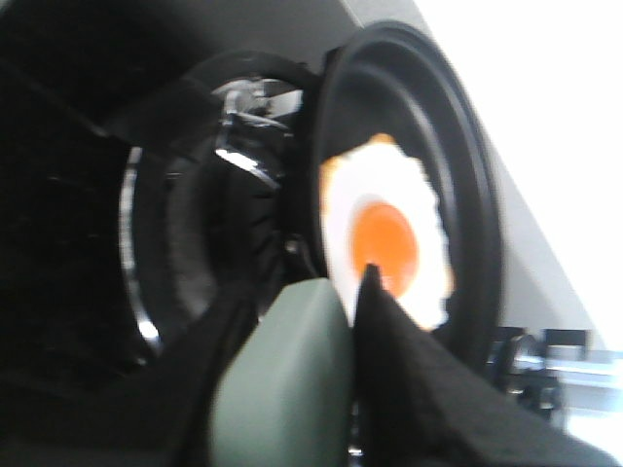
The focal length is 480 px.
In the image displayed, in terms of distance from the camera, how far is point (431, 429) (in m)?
0.065

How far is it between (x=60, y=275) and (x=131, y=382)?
0.367 feet

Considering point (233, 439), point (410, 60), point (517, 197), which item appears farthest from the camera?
point (517, 197)

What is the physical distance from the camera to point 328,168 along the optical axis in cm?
18.1

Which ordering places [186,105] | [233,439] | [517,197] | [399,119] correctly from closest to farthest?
[233,439] < [186,105] < [399,119] < [517,197]

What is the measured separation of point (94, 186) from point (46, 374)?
67 millimetres

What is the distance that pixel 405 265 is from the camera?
20.7 cm

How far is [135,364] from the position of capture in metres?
0.185

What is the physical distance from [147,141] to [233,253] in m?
0.055

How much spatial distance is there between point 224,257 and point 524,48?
36.9 centimetres

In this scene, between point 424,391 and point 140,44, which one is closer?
point 424,391

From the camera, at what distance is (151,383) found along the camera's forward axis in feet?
0.237

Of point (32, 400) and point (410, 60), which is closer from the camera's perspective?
point (32, 400)

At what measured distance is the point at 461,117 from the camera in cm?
25.1

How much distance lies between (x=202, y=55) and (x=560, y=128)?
428 mm

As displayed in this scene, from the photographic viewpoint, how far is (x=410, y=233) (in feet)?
0.699

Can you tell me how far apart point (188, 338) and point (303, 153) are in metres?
0.080

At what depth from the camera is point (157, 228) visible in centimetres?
18.5

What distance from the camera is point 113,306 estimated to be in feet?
0.590

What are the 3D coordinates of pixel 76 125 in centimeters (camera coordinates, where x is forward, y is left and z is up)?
(17.7, 8.7, 3.2)

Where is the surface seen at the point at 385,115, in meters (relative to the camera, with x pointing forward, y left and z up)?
(0.236, -0.036, 0.048)

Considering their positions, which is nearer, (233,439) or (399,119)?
(233,439)

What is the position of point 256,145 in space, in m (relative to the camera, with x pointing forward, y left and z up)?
(0.167, 0.020, 0.023)
